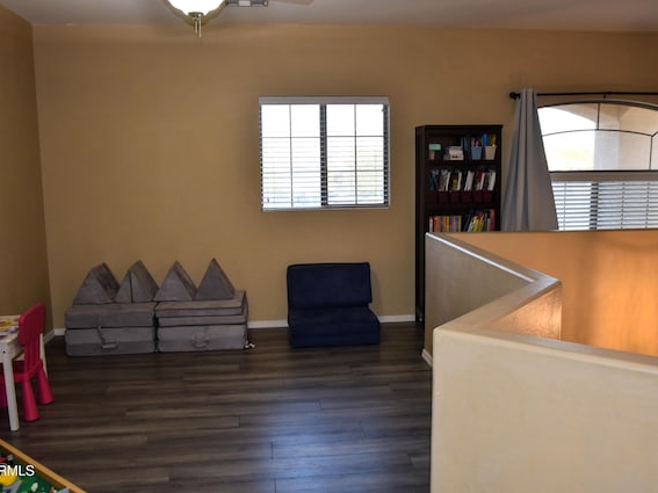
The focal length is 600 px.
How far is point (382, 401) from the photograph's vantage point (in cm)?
382

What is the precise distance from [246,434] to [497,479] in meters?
1.94

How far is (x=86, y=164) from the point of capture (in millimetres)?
5235

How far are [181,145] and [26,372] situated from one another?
7.96 ft

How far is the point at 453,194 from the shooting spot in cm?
539

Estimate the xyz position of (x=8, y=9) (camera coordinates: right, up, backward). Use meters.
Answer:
(-2.47, 1.83, -4.58)

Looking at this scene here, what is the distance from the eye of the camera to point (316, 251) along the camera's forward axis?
5.57 metres

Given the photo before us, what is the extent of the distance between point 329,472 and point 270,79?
3.54 meters

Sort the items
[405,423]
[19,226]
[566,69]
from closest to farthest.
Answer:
[405,423]
[19,226]
[566,69]

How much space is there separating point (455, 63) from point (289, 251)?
230 cm

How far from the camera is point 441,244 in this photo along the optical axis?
13.7 feet

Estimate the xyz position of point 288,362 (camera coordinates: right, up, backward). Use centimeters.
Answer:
(-31, -89, -460)

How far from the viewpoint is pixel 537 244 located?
15.6 ft

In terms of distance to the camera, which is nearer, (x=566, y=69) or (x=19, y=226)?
(x=19, y=226)

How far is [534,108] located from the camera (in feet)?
18.0

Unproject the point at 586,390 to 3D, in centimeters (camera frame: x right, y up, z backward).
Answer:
(65, -36, -152)

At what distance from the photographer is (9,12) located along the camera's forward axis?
4.62 metres

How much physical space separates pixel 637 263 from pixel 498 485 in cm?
383

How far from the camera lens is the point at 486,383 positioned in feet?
5.72

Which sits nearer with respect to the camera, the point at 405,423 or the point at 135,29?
the point at 405,423

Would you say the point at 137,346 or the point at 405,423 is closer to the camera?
the point at 405,423

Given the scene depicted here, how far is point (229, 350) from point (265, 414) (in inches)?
52.1

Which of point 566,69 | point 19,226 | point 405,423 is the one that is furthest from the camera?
point 566,69
